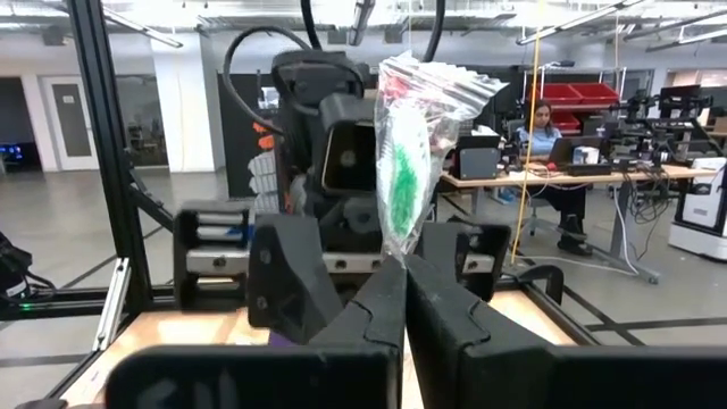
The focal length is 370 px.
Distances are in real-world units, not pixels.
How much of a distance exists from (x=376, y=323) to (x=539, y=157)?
3066mm

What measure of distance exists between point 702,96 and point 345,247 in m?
4.76

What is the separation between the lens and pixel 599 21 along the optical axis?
476.1 cm

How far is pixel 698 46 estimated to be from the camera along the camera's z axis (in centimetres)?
474.0

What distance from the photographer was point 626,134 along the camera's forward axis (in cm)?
292.9

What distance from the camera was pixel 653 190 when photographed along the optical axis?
8.869 feet

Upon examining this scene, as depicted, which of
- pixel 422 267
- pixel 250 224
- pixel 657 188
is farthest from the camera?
pixel 657 188

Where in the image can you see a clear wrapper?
(400, 160)

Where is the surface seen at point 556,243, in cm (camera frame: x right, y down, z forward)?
(165.9, 33.0, 317.1)

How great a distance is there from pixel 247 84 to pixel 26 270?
4010 millimetres

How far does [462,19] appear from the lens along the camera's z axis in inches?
187.84

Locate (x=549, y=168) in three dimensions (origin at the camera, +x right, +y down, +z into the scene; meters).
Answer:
(1.263, -0.254, 2.505)

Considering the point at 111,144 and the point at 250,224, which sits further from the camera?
the point at 111,144

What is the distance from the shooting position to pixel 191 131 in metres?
5.08

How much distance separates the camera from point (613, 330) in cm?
201.2

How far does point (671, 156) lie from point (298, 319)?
124.76 inches

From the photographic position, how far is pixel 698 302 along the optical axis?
2.26 metres

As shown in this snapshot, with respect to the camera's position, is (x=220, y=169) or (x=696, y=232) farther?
(x=220, y=169)
